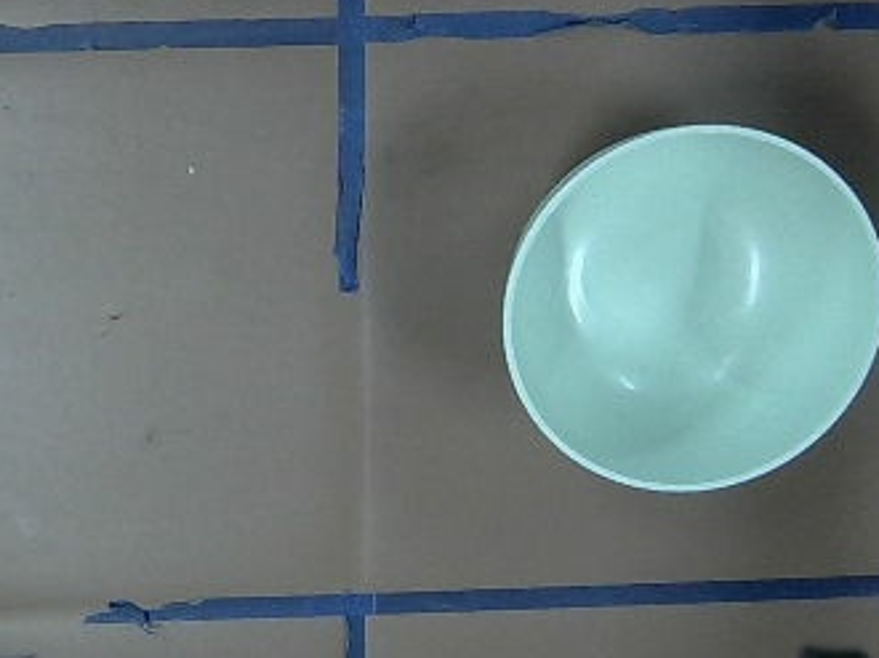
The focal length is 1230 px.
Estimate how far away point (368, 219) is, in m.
0.475
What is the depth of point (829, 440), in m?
0.505
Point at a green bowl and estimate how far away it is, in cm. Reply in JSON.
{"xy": [696, 297], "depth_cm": 48.3}
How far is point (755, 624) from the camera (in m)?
0.525
